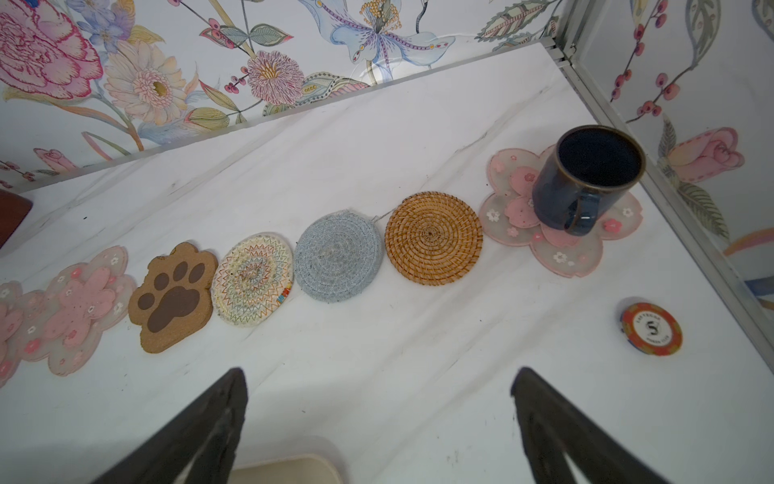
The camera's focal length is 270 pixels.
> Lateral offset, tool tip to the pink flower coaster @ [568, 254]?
19.5 centimeters right, approximately.
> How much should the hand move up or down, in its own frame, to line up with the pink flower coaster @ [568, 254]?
You'd move 5.6 centimeters down.
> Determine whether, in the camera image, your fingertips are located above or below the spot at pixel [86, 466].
The fingertips appear above the spot at pixel [86, 466] in the camera image.
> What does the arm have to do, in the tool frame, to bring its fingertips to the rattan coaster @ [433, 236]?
Go 6.7 centimeters right, 5.6 centimeters down and 20.5 centimeters forward.
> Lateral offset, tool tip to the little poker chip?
23.2 centimeters right, approximately.
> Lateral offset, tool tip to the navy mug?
20.5 centimeters right, approximately.
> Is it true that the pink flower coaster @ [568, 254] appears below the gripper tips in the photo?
No.
